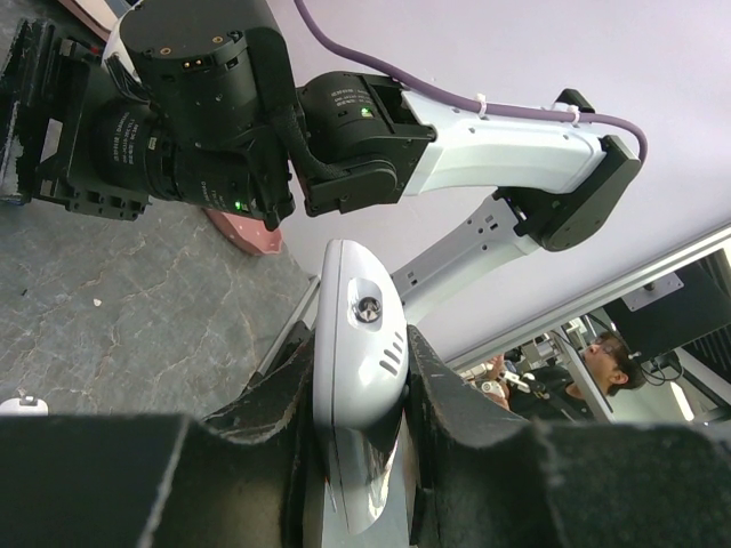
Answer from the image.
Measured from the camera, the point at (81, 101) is 25 centimetres away.
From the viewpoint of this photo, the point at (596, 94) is 75 centimetres away.
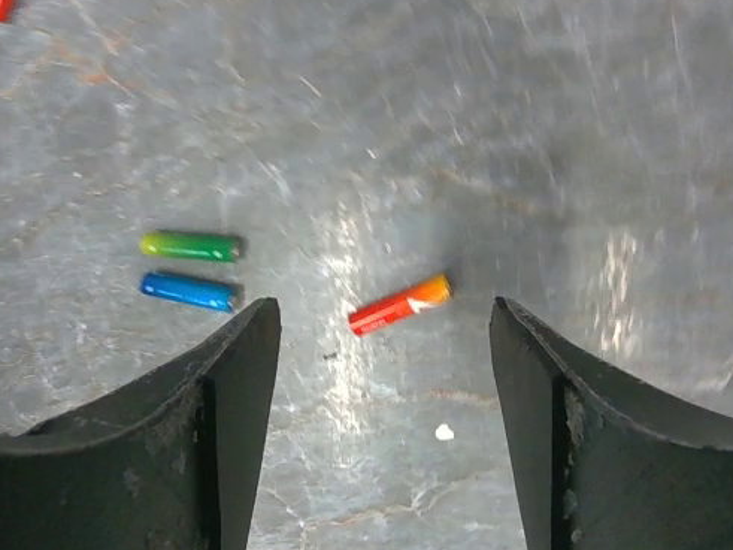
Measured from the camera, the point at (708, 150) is 20 centimetres away.
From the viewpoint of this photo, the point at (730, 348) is 20 centimetres away.
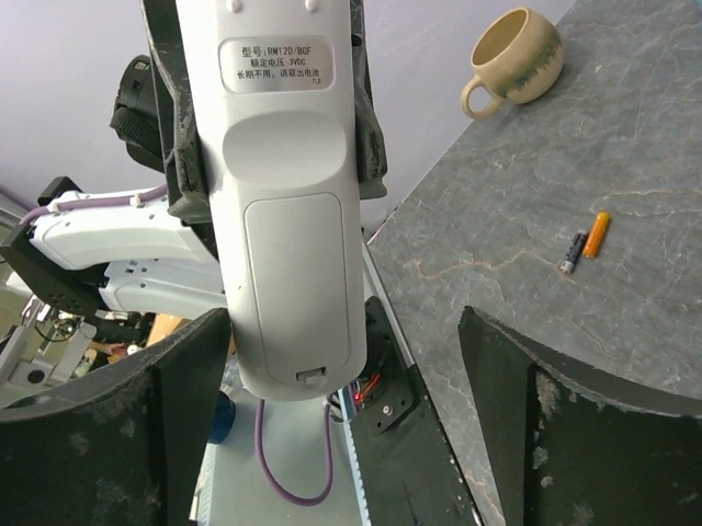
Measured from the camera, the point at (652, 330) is 31 centimetres away.
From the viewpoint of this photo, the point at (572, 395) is 8 centimetres away.
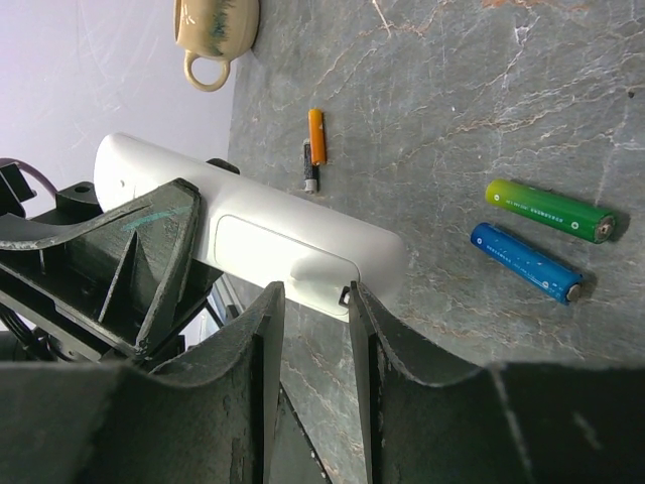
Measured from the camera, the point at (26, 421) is 3 centimetres away.
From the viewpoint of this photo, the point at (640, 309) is 11 centimetres away.
